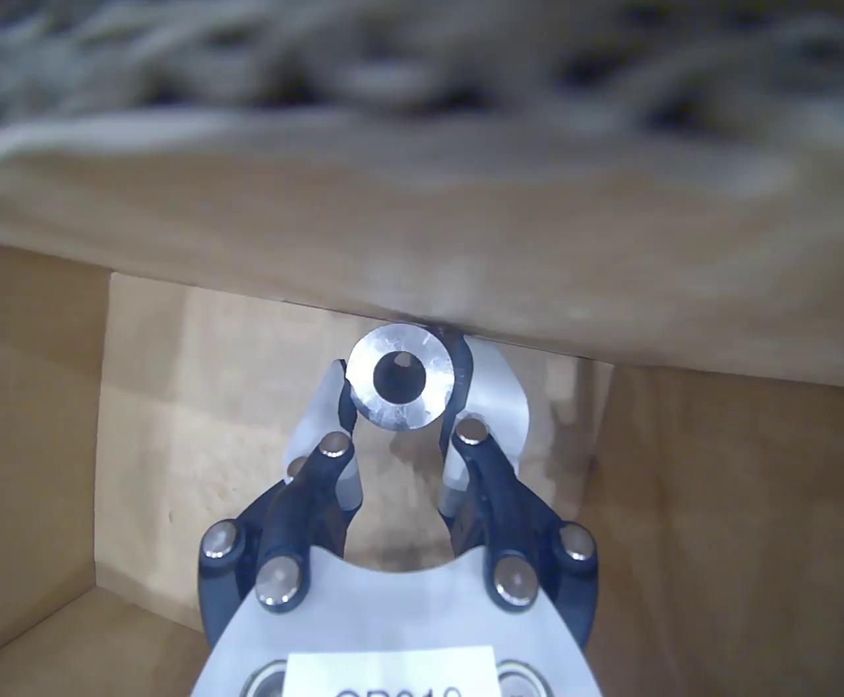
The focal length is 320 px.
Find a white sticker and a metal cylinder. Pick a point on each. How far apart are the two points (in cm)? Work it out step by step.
White sticker: pixel (464, 671), depth ≈ 5.1 cm
Metal cylinder: pixel (399, 371), depth ≈ 11.7 cm
Difference across the image ≈ 4.6 cm
Depth difference = 11.7 − 5.1 = 6.6 cm
Total distance = √(difference across the image² + depth difference²) = √(4.6² + 6.6²) = 8.0 cm
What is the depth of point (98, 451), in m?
0.204
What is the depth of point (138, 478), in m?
0.197
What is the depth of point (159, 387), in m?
0.193
